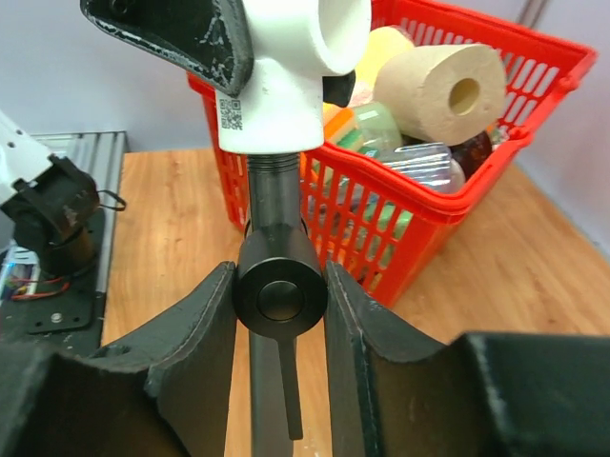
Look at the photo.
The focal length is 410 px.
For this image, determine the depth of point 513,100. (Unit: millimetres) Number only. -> 623
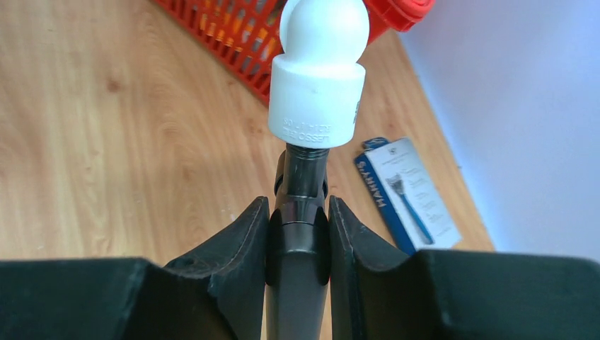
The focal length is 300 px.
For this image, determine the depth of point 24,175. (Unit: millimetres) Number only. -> 269
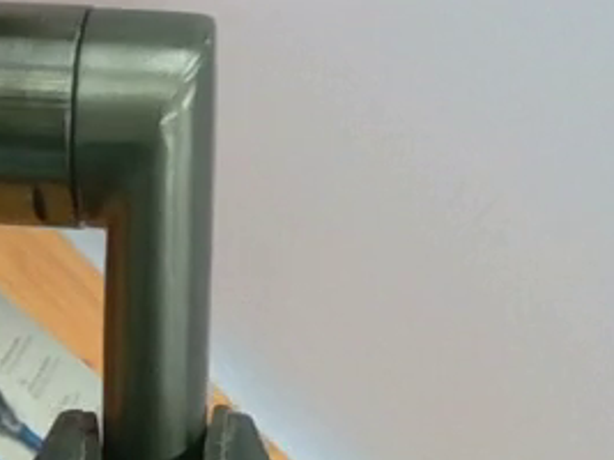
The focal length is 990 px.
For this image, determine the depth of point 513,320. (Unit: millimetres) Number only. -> 694
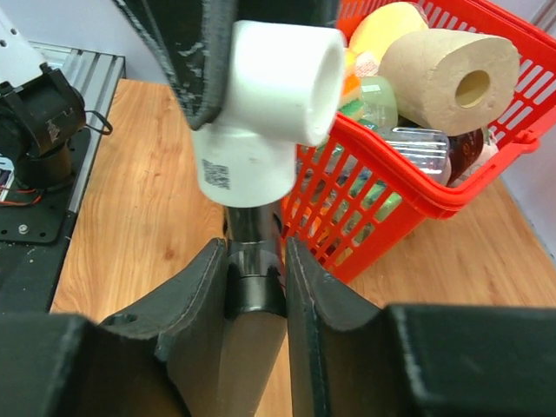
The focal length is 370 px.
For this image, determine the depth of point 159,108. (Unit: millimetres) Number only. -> 603
